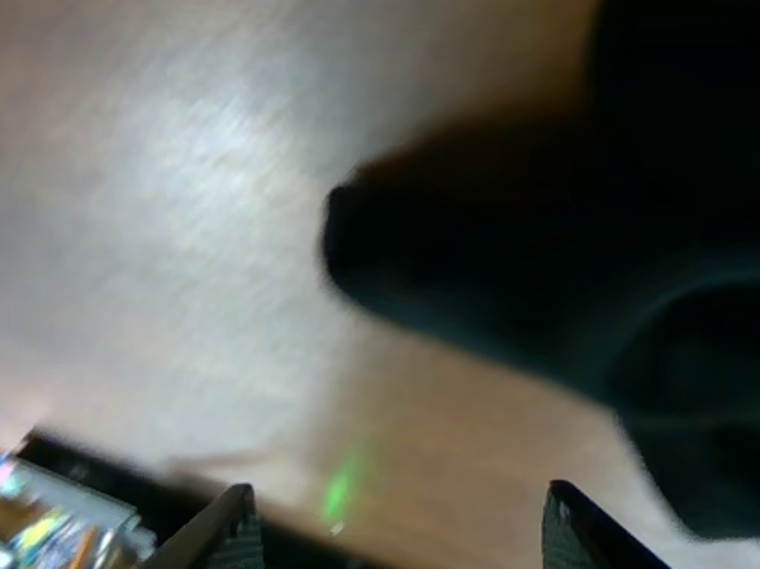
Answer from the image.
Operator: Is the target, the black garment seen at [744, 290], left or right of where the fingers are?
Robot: right
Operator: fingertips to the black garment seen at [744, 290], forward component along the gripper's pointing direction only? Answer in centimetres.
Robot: about 2cm
